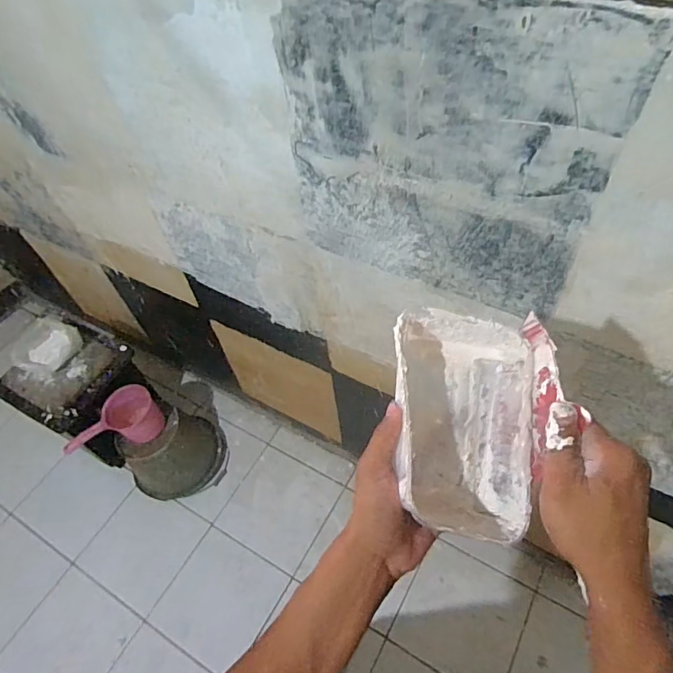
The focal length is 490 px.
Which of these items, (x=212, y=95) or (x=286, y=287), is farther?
(x=286, y=287)

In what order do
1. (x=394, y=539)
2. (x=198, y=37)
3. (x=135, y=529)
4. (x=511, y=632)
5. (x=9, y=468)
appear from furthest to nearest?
(x=9, y=468)
(x=135, y=529)
(x=511, y=632)
(x=198, y=37)
(x=394, y=539)

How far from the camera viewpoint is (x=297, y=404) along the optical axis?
1509mm

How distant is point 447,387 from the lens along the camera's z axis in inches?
16.88

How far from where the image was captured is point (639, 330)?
606 mm

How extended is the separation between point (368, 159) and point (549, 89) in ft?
0.771

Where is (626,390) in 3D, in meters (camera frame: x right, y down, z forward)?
(0.416, 0.078, 0.689)

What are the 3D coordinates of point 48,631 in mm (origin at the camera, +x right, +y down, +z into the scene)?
(-810, 831, 1343)

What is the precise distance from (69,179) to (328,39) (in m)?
0.857

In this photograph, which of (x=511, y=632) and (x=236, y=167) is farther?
(x=511, y=632)

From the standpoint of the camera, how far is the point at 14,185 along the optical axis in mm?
1339

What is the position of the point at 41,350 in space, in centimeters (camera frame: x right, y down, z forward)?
(-83.3, 4.2, 137.9)

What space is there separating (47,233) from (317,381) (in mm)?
928

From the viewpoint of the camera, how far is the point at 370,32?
515mm

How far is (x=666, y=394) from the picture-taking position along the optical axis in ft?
2.159

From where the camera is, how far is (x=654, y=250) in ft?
1.698

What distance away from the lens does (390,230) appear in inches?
28.11

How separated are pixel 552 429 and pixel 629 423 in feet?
1.643

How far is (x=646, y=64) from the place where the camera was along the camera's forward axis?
0.409m

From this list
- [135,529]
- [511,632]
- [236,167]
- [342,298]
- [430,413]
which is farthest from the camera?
[135,529]

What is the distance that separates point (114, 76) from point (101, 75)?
3.3cm

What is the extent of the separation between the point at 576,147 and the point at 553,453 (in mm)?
321

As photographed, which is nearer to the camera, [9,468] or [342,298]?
[342,298]
